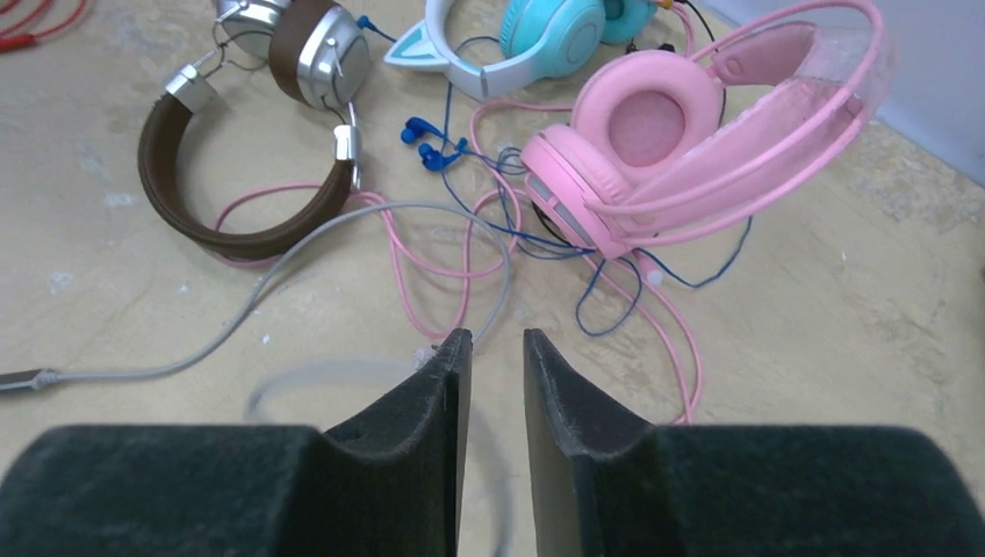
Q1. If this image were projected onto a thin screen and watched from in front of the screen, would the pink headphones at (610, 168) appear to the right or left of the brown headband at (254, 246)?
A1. Right.

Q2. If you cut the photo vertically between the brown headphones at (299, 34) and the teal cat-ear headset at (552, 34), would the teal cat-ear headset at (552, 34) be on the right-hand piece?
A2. Yes.

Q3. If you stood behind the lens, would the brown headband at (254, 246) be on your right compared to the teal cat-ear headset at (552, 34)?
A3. No.

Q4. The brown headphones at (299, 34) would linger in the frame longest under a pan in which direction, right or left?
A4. Left.

